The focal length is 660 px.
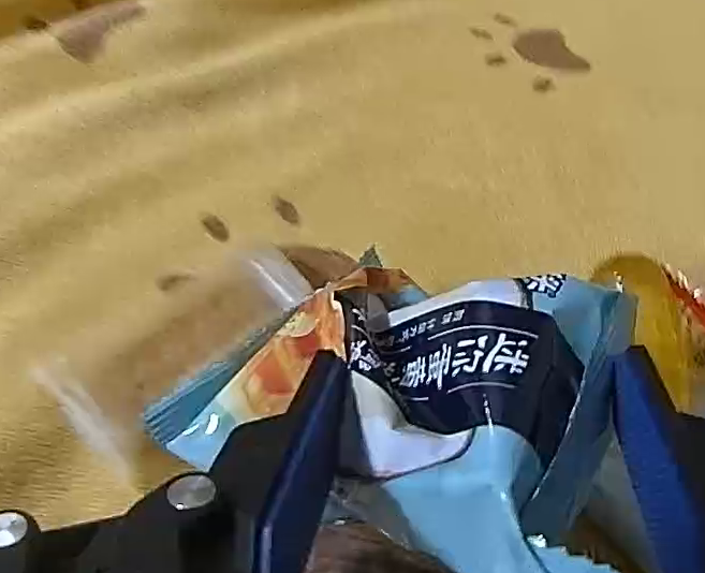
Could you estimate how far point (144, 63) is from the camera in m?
0.250

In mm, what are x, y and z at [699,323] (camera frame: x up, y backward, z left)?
(-11, -150, -86)

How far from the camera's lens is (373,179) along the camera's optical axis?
0.774ft

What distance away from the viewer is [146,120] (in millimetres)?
233

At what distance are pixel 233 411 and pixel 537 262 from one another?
4.92 inches

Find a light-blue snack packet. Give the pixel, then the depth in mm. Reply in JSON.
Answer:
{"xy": [467, 399], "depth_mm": 111}

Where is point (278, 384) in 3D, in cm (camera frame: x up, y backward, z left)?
(-1.9, -12.9, 1.5)

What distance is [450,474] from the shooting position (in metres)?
0.101

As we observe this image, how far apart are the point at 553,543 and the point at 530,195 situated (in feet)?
0.525

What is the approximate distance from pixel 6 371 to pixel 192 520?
117 millimetres

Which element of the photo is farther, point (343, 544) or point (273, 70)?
point (273, 70)

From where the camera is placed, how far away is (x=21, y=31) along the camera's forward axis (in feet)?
0.852

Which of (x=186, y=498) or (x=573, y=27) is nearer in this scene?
(x=186, y=498)

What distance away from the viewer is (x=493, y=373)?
0.111 m

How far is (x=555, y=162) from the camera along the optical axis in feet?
0.826

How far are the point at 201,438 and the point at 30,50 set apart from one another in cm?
20.0

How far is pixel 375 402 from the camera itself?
11.5 cm

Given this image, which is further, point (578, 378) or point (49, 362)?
point (49, 362)
